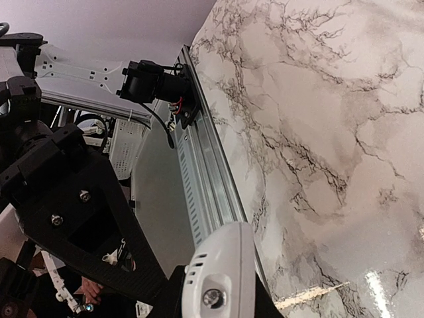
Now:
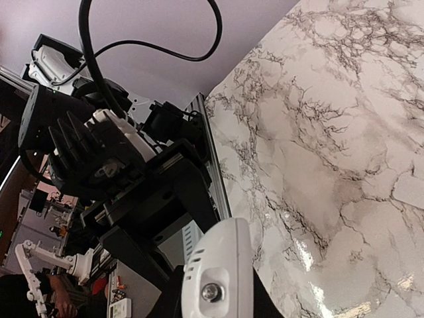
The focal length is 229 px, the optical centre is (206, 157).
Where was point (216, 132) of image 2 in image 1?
[203, 77]
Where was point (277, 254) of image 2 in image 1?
[284, 204]
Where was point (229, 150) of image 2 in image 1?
[217, 92]
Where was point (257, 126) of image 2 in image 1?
[241, 57]
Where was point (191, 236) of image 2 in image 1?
[193, 198]
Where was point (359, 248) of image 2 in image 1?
[390, 185]
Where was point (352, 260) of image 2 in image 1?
[382, 202]
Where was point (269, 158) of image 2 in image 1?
[259, 89]
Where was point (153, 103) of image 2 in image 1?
[126, 66]
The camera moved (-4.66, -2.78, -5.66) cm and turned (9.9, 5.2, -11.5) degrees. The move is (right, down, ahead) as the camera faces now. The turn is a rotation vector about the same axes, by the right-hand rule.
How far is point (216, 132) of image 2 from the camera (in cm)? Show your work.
In image 1: (203, 77)
Lens distortion: small
Without the rotation = (203, 77) rotated by (-9.9, -5.2, 11.5) degrees = (194, 118)
Shift in x = 194 − 216 = -22 px
Pixels from centre = 194 − 206 = -12 px
Depth = (focal length × move right − pixels from centre × move ahead) ÷ shift = (229 × (-4.66) − (-12) × (-5.66)) ÷ (-22) = (-1067.14 − 67.92) ÷ (-22) = -1135.06 ÷ (-22) = 51.6 cm
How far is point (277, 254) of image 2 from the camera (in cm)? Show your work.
In image 1: (284, 204)
Lens distortion: too large to triangulate
Estimated depth ≈ 26.4 cm
